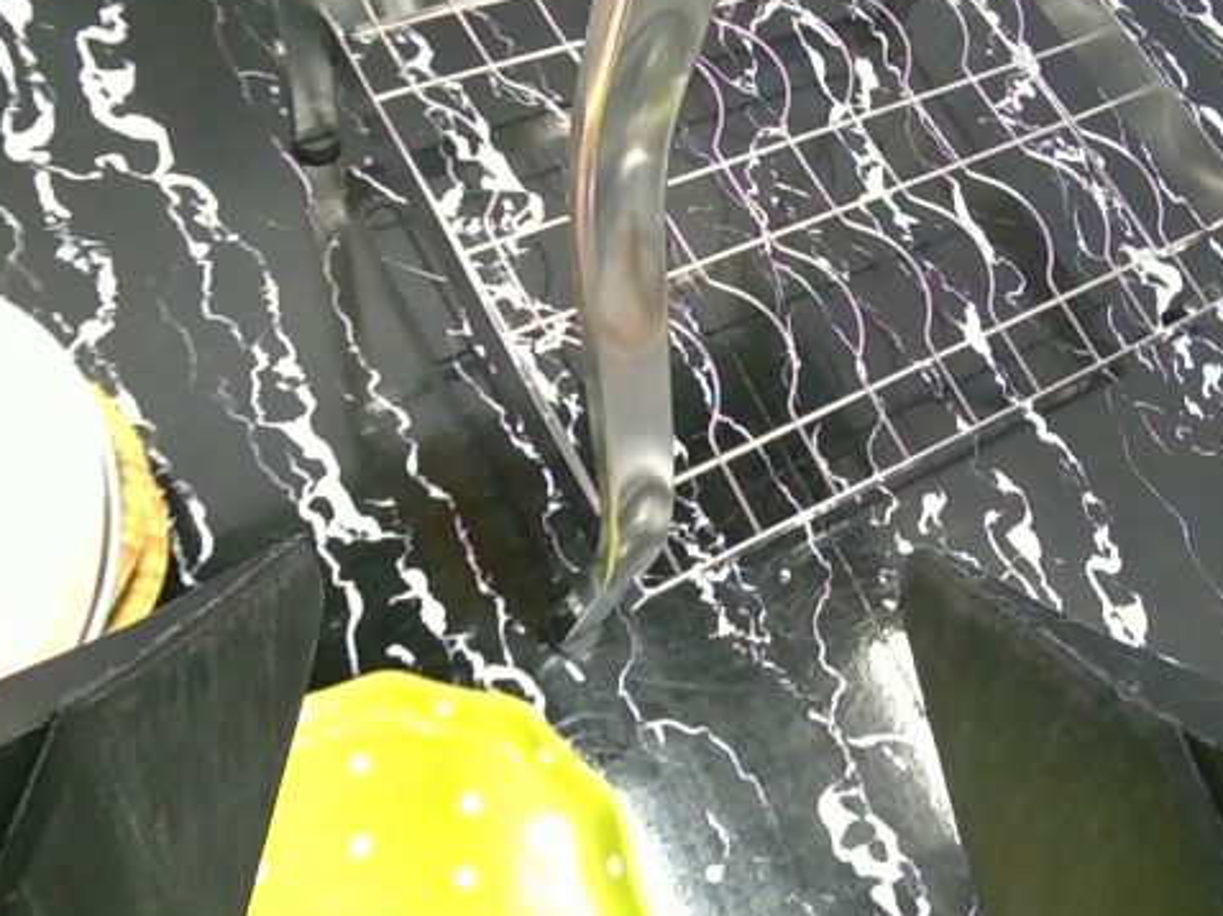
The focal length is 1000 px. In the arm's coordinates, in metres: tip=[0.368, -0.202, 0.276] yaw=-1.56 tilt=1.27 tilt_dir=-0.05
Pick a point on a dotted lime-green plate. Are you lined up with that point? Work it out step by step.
Dotted lime-green plate: at (449, 901)
Where the gripper would land, going straight down: (491, 748)
Error right in the picture ≈ -0.012 m
Error up in the picture ≈ -0.054 m
Picture right, in the arm's axes = (cos(yaw), sin(yaw)) = (cos(-1.56), sin(-1.56)) = (0.011, -1.000)
Picture up, in the arm's axes = (-sin(yaw), cos(yaw)) = (1.000, 0.011)
Move = error right × picture right + error up × picture up = -0.012 × (0.011, -1.000) + (-0.054) × (1.000, 0.011) = (-0.054, 0.011) m
New position = tip + move = (0.368, -0.202) + (-0.054, 0.011) = (0.314, -0.191) m
Distance to move = √((-0.054)² + 0.011²) = 0.055 m
Lined up (within 0.02 m)? 0.055 ≥ 0.02, so no
